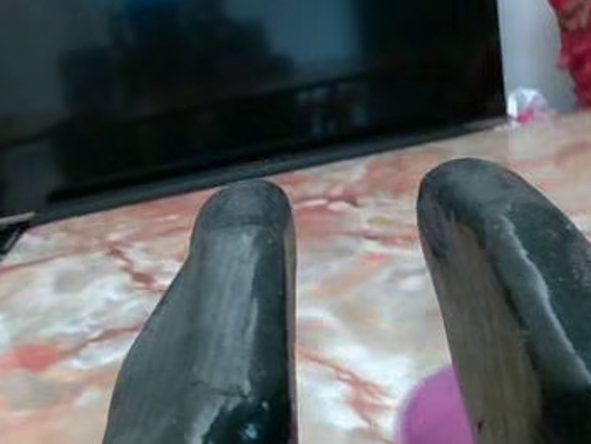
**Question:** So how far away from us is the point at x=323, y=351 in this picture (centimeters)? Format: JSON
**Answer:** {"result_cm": 41.4}

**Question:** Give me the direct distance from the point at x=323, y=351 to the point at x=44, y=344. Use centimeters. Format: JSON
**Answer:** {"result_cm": 22.0}

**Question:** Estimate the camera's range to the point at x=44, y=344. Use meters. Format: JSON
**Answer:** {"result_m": 0.497}

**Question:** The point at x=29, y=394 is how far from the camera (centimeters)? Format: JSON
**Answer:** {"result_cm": 43.2}

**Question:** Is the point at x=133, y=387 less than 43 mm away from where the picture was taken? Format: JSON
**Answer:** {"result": false}

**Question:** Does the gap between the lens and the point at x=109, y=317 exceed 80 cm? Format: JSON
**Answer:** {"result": false}

